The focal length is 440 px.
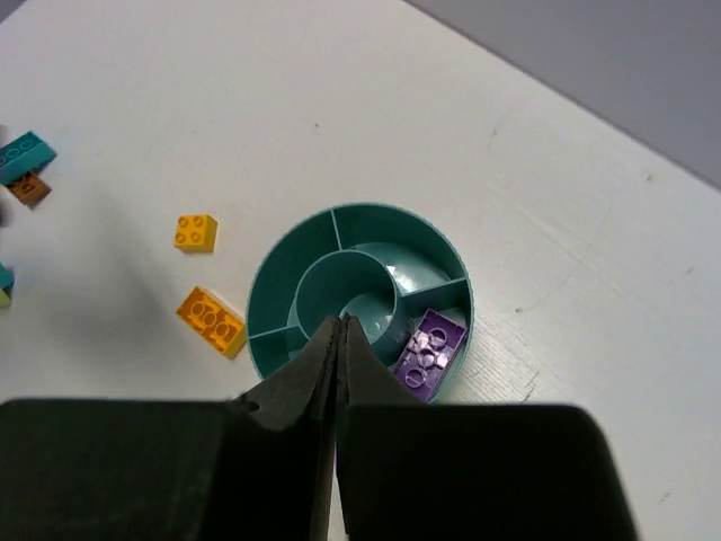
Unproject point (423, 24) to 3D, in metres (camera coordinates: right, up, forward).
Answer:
(0.065, 0.264, 0.457)

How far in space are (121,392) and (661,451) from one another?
1.450 feet

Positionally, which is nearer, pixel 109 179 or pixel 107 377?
pixel 107 377

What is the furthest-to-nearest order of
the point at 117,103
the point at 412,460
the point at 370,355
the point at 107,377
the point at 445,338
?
the point at 117,103 > the point at 107,377 > the point at 445,338 > the point at 370,355 > the point at 412,460

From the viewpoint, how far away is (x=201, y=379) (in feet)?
1.28

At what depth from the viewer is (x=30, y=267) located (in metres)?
0.47

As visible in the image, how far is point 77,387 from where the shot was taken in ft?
1.36

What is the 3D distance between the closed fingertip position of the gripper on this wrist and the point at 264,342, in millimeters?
160

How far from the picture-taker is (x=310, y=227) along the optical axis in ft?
1.02

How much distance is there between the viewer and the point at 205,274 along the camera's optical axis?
0.42m

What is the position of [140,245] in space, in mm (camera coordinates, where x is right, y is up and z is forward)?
(-226, 33, 449)

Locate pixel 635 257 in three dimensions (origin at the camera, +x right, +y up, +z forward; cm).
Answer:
(21.7, 1.6, 34.4)

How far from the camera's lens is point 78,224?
475 millimetres

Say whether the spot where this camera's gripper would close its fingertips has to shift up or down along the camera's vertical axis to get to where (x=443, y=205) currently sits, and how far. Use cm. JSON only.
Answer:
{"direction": "up", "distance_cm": 8.0}

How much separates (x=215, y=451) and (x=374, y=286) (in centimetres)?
30.3

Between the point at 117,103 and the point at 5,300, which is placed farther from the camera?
the point at 117,103

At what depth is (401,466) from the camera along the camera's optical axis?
1.22 inches

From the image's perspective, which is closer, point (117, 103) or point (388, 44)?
point (388, 44)

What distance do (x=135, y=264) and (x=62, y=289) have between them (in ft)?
0.28

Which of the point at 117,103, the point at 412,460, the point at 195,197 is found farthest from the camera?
the point at 117,103

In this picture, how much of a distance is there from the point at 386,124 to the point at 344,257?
0.692 ft

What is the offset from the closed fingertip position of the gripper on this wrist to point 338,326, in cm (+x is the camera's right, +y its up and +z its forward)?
(0.0, 0.2, -1.6)

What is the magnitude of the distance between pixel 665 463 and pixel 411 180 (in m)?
0.29

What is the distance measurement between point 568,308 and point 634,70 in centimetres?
18.6

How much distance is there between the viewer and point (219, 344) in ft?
1.25

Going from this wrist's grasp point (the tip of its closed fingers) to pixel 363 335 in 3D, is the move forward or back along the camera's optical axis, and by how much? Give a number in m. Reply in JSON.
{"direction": "back", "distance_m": 0.025}

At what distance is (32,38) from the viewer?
23.24 inches
